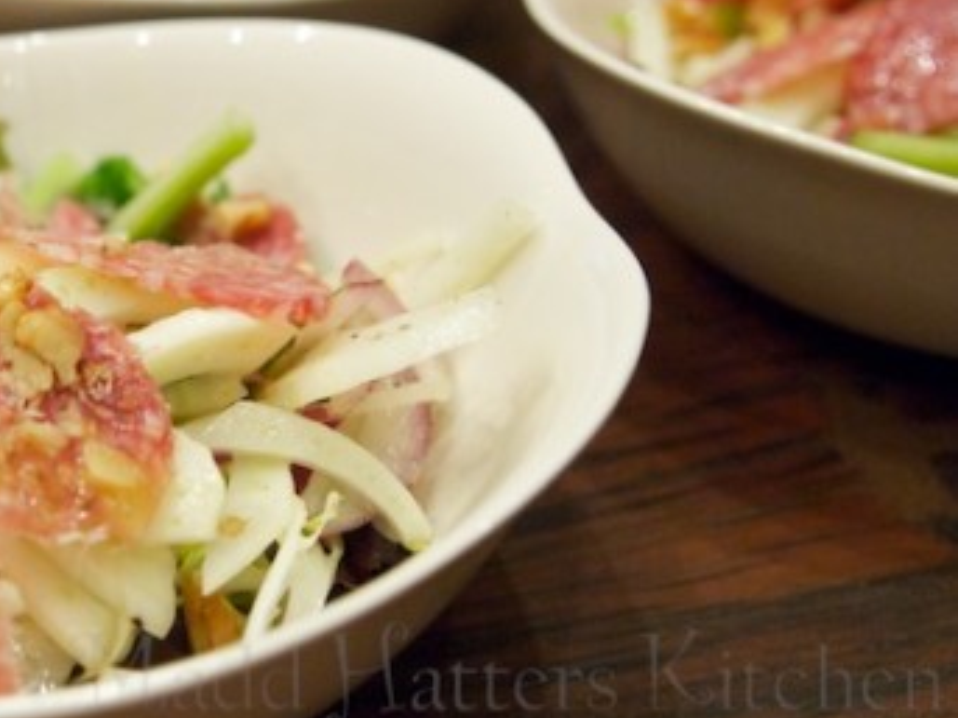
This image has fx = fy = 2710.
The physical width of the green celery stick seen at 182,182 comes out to 6 mm.
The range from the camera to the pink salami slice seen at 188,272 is 400 mm.
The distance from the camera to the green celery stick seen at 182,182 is 440 mm.
